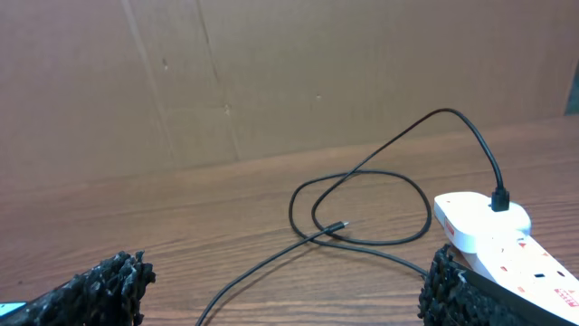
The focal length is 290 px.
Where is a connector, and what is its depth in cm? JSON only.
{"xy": [499, 198], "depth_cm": 27.1}
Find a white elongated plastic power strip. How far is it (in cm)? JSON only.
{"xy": [507, 257], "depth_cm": 26.4}
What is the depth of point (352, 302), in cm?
28.4
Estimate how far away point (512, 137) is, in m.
0.517
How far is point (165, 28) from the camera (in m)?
0.550
